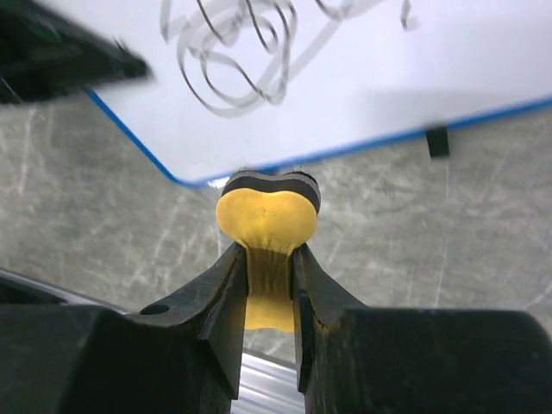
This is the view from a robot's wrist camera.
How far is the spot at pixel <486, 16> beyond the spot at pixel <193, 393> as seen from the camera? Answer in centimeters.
The spot at pixel <486, 16> is more remote from the camera than the spot at pixel <193, 393> by 11.1 cm.
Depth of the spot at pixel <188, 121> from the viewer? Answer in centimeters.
The distance from the camera to the spot at pixel <188, 121> is 24.3 cm.
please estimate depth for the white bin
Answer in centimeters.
There isn't a white bin in this view.
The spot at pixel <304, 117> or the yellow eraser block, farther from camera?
Looking at the spot at pixel <304, 117> and the yellow eraser block, the one further back is the spot at pixel <304, 117>.
